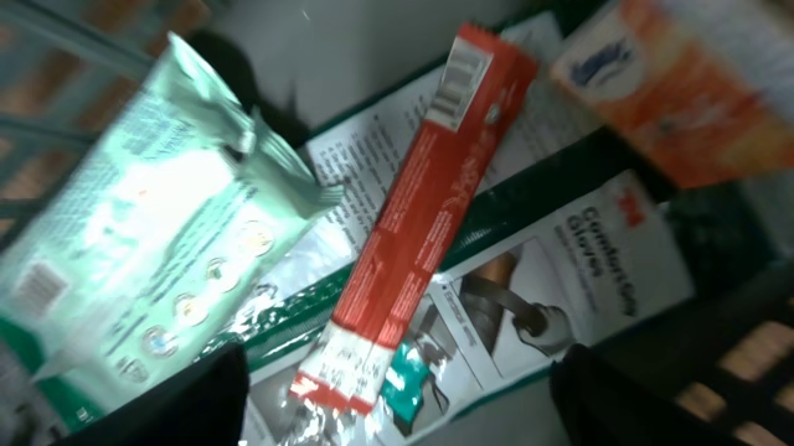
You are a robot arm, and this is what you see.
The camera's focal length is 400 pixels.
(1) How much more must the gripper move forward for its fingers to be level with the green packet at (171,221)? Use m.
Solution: Approx. 0.055 meters
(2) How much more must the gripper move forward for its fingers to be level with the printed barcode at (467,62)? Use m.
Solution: Approx. 0.087 meters
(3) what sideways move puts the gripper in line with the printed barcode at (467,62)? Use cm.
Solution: 2.5 centimeters to the right
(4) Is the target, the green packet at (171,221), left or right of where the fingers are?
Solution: Left
